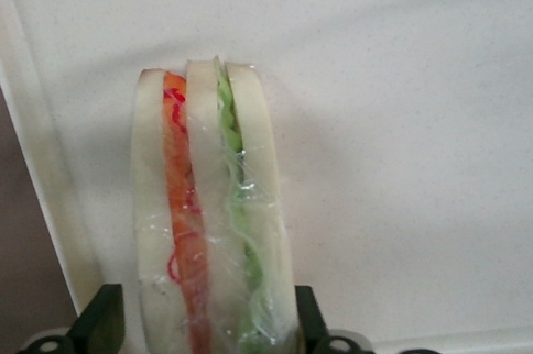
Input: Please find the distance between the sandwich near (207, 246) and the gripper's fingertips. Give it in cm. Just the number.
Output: 4.5
